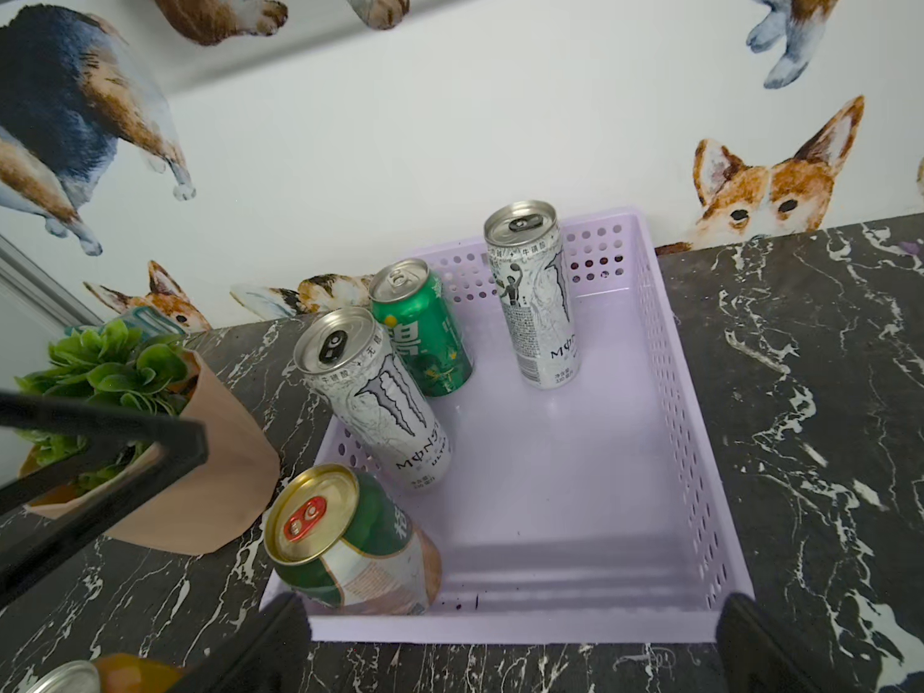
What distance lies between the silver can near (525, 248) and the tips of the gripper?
roughly 23.0 cm
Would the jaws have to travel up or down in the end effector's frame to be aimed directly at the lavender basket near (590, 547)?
down
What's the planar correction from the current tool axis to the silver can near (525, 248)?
right 0.6 cm / up 3.4 cm
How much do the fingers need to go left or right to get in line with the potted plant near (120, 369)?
left 28.1 cm
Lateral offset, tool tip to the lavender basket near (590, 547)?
right 5.2 cm
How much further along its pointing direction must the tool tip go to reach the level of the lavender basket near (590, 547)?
roughly 14.8 cm
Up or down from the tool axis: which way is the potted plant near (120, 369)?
down
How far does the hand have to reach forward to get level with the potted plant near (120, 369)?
roughly 20.1 cm
